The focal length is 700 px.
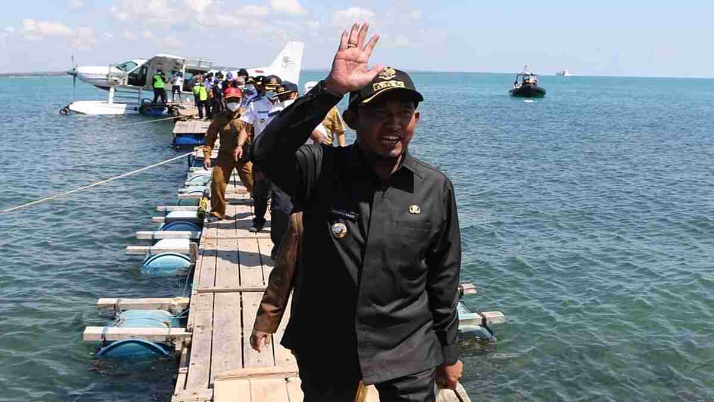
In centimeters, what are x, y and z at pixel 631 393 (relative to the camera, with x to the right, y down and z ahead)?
(345, 242, 878)

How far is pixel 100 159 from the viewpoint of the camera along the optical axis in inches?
1088

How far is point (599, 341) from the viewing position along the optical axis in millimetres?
10414

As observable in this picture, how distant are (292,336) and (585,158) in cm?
2994

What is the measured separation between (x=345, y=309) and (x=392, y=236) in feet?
1.28

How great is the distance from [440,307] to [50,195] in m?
19.8

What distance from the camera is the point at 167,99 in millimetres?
47406

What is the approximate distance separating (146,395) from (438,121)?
152 ft

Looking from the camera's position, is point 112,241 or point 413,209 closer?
point 413,209

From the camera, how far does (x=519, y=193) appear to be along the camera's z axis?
2206 centimetres

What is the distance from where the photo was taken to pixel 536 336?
10531 mm

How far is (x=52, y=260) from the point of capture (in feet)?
44.7

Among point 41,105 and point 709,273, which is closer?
point 709,273

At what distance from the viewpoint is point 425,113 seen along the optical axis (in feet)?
204

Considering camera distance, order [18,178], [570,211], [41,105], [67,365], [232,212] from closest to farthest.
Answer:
[67,365], [232,212], [570,211], [18,178], [41,105]

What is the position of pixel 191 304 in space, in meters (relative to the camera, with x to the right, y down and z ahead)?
(-1.83, 1.15, 7.74)

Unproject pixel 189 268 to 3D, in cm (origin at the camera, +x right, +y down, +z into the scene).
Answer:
(-277, 111, 1155)

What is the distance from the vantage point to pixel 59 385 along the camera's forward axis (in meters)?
8.09

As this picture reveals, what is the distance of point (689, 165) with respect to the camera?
29.3 m

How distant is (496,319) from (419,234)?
21.6 feet

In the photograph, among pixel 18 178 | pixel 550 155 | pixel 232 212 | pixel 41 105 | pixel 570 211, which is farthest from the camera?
pixel 41 105

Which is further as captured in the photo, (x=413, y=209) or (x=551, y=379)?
(x=551, y=379)

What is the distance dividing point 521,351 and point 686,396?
2.15m
